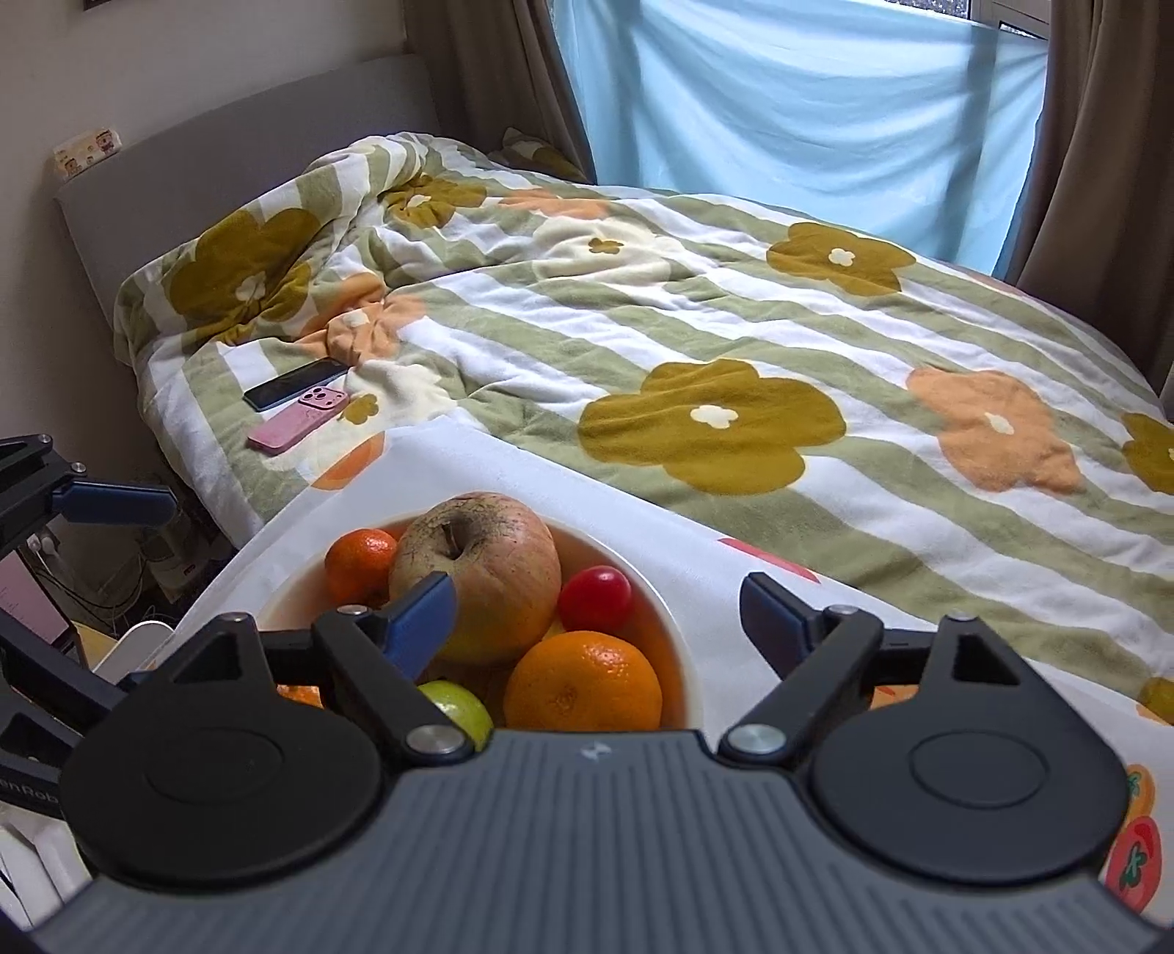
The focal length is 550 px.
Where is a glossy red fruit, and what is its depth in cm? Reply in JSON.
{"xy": [596, 597], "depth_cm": 21.1}
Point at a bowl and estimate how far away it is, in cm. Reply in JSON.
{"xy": [303, 597], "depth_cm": 22.6}
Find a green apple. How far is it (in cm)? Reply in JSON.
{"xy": [467, 707], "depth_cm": 17.5}
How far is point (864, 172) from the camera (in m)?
1.120
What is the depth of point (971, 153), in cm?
94.0
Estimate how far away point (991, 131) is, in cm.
87.3
